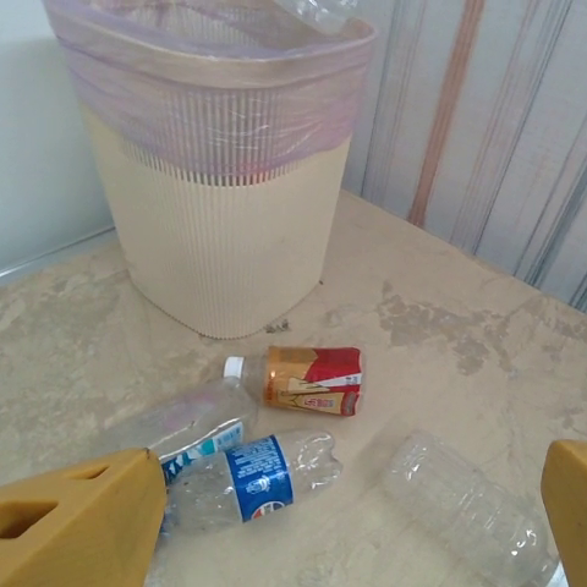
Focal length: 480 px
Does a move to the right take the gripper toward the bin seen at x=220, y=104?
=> no
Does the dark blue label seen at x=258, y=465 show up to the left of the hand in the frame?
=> yes
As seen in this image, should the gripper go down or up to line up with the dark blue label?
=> down
